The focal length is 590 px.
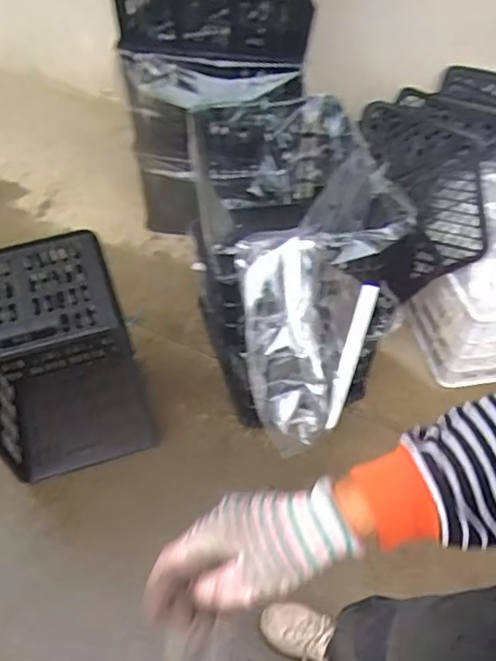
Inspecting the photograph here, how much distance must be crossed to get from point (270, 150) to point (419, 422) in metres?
0.77

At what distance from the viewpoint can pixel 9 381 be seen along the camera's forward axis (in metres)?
1.46

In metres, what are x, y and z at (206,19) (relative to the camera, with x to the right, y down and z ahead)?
(-0.102, -0.749, 1.482)

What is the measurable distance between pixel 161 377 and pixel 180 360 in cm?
7.2

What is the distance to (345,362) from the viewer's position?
1032mm

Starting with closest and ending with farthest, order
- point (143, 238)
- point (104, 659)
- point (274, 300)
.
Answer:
point (274, 300), point (104, 659), point (143, 238)

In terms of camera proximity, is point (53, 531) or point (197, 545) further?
point (53, 531)

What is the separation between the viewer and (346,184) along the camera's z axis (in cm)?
123.6

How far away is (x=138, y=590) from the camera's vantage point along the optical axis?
1246 millimetres

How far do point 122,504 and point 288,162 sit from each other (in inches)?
36.06

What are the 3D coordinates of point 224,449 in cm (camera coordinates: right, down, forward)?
(-5.9, 30.1, 146.2)

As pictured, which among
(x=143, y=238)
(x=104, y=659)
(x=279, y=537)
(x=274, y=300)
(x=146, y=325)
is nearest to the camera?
(x=279, y=537)

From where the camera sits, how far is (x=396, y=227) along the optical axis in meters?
1.06

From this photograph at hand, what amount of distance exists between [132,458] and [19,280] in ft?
1.70

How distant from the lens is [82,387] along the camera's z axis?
1.53 metres

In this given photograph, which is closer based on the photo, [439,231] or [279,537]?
[279,537]

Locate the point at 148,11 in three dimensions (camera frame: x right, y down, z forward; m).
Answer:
(-0.247, -0.787, 1.519)

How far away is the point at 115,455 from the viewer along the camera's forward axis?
1451mm

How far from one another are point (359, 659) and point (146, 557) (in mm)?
684

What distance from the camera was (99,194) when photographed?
6.530ft

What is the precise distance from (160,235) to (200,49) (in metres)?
0.60

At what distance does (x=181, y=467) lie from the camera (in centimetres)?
145.3

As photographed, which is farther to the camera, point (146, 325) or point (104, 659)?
point (146, 325)
